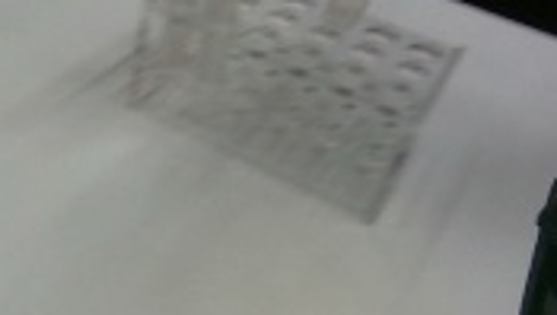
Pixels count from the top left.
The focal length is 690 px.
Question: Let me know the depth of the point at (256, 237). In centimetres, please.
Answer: The point at (256, 237) sits about 35.2 cm away.

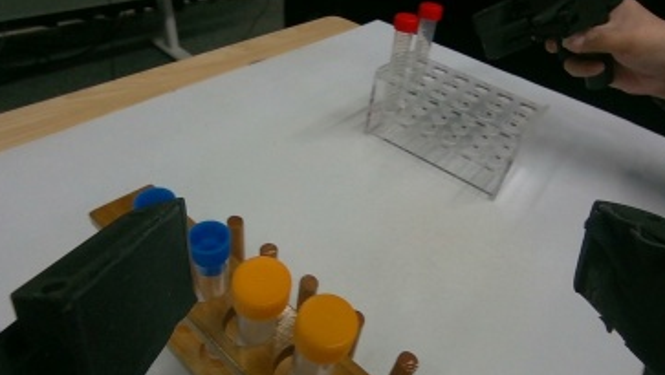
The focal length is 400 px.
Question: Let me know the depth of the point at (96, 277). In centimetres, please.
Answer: The point at (96, 277) sits about 6.0 cm away.

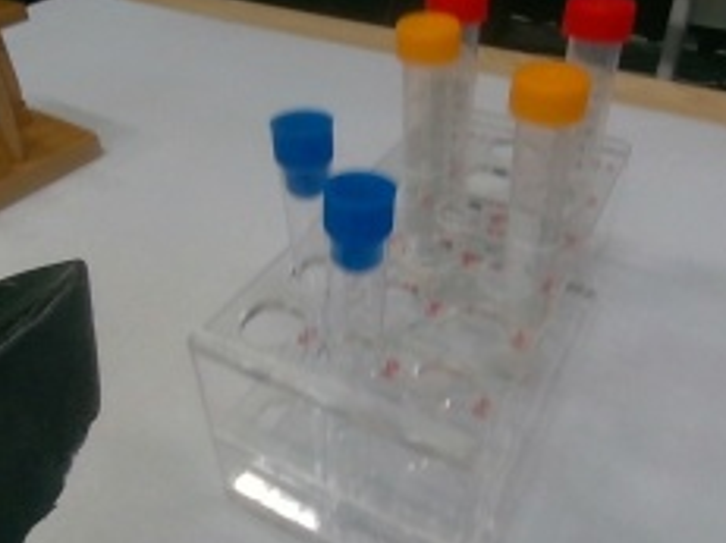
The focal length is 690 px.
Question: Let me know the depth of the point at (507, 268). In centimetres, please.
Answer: The point at (507, 268) sits about 20.2 cm away.

